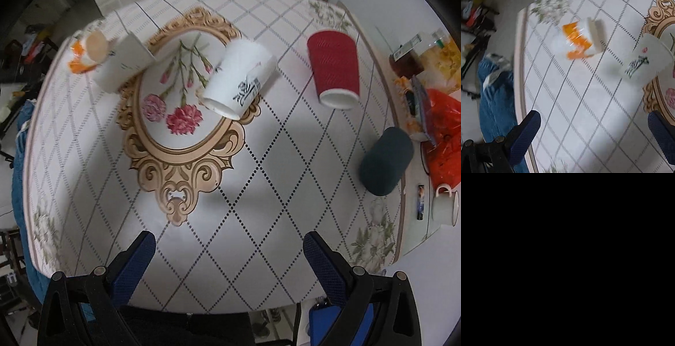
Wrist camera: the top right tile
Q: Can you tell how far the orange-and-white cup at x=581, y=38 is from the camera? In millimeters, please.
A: It's about 232 millimeters away.
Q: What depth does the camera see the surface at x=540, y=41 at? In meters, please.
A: Its depth is about 0.36 meters.
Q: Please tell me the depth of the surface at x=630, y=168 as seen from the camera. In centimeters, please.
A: About 24 centimeters from the camera.
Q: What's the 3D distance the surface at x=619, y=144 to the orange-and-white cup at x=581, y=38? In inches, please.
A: Best guess: 9 inches.
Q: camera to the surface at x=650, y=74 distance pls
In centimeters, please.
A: Depth: 19 centimeters.
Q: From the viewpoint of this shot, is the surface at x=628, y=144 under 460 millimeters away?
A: yep
